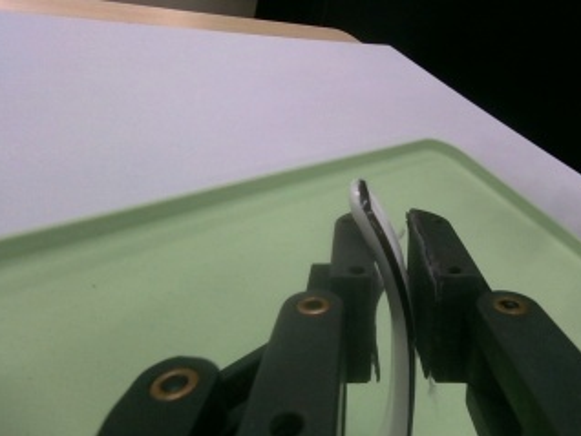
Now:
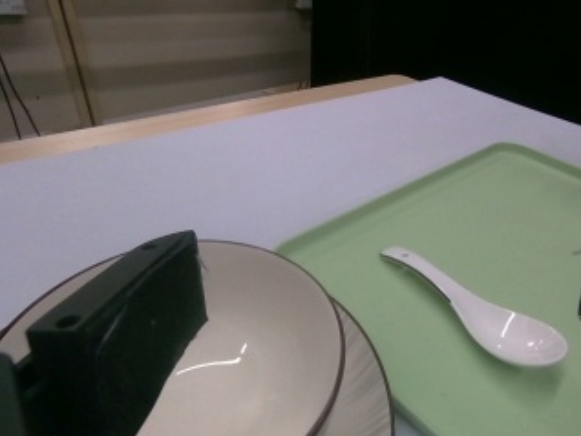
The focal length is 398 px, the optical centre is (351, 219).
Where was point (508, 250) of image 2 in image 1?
hidden
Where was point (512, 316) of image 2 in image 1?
out of view
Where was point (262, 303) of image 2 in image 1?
out of view
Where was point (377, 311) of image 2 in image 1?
hidden
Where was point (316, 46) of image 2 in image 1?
out of view
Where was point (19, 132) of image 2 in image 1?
out of view
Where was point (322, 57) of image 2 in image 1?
out of view
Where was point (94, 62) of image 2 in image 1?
out of view
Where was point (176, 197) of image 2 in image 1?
out of view
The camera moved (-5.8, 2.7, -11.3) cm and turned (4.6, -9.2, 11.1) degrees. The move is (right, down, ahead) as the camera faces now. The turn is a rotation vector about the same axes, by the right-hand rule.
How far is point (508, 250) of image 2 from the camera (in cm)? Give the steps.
Match in image 1: hidden, so can't triangulate
Estimated depth ≈ 32.4 cm
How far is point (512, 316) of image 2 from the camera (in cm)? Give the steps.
Match in image 1: out of view, so can't triangulate
Estimated depth ≈ 24.6 cm
